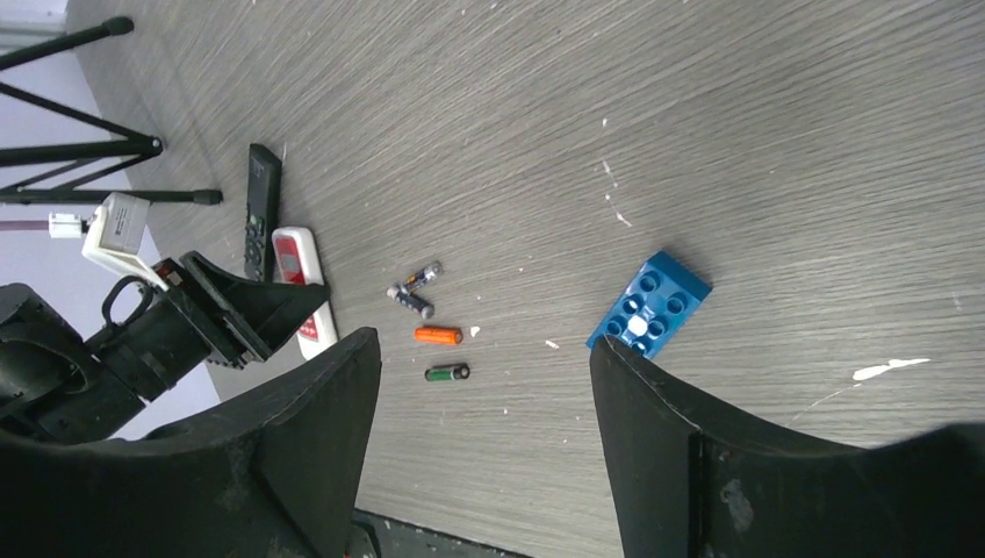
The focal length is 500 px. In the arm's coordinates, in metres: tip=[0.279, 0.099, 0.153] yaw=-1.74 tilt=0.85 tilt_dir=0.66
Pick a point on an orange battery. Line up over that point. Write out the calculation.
Orange battery: at (446, 336)
Going straight down, the gripper lands at: (670, 240)
Gap right in the picture ≈ -0.152 m
Gap up in the picture ≈ -0.098 m
Picture right, in the arm's axes = (cos(yaw), sin(yaw)) = (cos(-1.74), sin(-1.74)) = (-0.168, -0.986)
Picture up, in the arm's axes = (-sin(yaw), cos(yaw)) = (0.986, -0.168)
Move = gap right × picture right + gap up × picture up = -0.152 × (-0.168, -0.986) + (-0.098) × (0.986, -0.168) = (-0.071, 0.166) m
Target = tip + move = (0.279, 0.099) + (-0.071, 0.166) = (0.208, 0.265) m
Distance to move = √((-0.071)² + 0.166²) = 0.181 m
Lined up before the move (within 0.02 m)? 0.181 ≥ 0.02, so no
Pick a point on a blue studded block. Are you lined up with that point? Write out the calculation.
Blue studded block: at (664, 293)
Going straight down, the gripper lands at: (670, 240)
Gap right in the picture ≈ 0.008 m
Gap up in the picture ≈ -0.021 m
Picture right, in the arm's axes = (cos(yaw), sin(yaw)) = (cos(-1.74), sin(-1.74)) = (-0.168, -0.986)
Picture up, in the arm's axes = (-sin(yaw), cos(yaw)) = (0.986, -0.168)
Move = gap right × picture right + gap up × picture up = 0.008 × (-0.168, -0.986) + (-0.021) × (0.986, -0.168) = (-0.022, -0.004) m
Target = tip + move = (0.279, 0.099) + (-0.022, -0.004) = (0.257, 0.095) m
Distance to move = √((-0.022)² + (-0.004)²) = 0.022 m
Lined up (within 0.02 m)? 0.022 ≥ 0.02, so no
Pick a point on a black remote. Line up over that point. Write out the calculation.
Black remote: at (265, 163)
Going straight down, the gripper lands at: (670, 240)
Gap right in the picture ≈ -0.359 m
Gap up in the picture ≈ 0.012 m
Picture right, in the arm's axes = (cos(yaw), sin(yaw)) = (cos(-1.74), sin(-1.74)) = (-0.168, -0.986)
Picture up, in the arm's axes = (-sin(yaw), cos(yaw)) = (0.986, -0.168)
Move = gap right × picture right + gap up × picture up = -0.359 × (-0.168, -0.986) + 0.012 × (0.986, -0.168) = (0.072, 0.352) m
Target = tip + move = (0.279, 0.099) + (0.072, 0.352) = (0.351, 0.451) m
Distance to move = √(0.072² + 0.352²) = 0.359 m
Lined up before the move (within 0.02 m)? 0.359 ≥ 0.02, so no
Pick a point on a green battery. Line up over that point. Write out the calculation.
Green battery: at (446, 372)
Going straight down, the gripper lands at: (670, 240)
Gap right in the picture ≈ -0.154 m
Gap up in the picture ≈ -0.130 m
Picture right, in the arm's axes = (cos(yaw), sin(yaw)) = (cos(-1.74), sin(-1.74)) = (-0.168, -0.986)
Picture up, in the arm's axes = (-sin(yaw), cos(yaw)) = (0.986, -0.168)
Move = gap right × picture right + gap up × picture up = -0.154 × (-0.168, -0.986) + (-0.130) × (0.986, -0.168) = (-0.102, 0.174) m
Target = tip + move = (0.279, 0.099) + (-0.102, 0.174) = (0.177, 0.273) m
Distance to move = √((-0.102)² + 0.174²) = 0.202 m
Lined up before the move (within 0.02 m)? 0.202 ≥ 0.02, so no
